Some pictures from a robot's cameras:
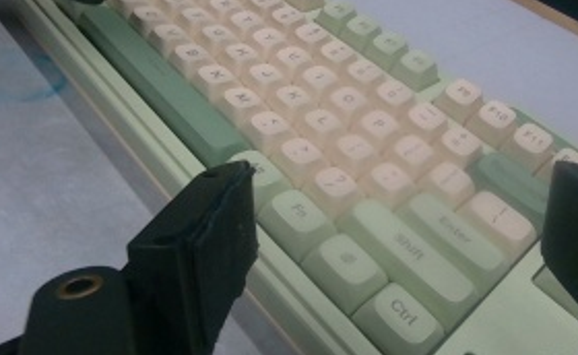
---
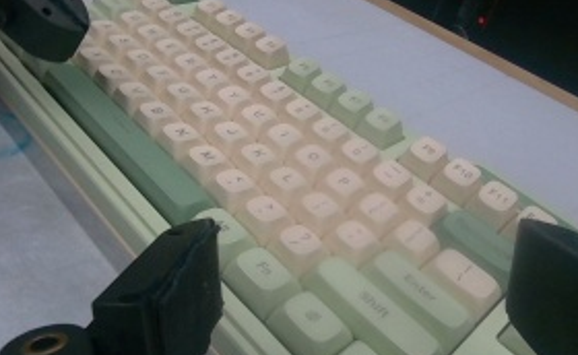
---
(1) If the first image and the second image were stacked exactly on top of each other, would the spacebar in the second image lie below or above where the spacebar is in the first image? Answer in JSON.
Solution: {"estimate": "below"}
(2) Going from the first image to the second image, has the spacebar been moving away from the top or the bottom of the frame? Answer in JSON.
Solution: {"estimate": "the top"}
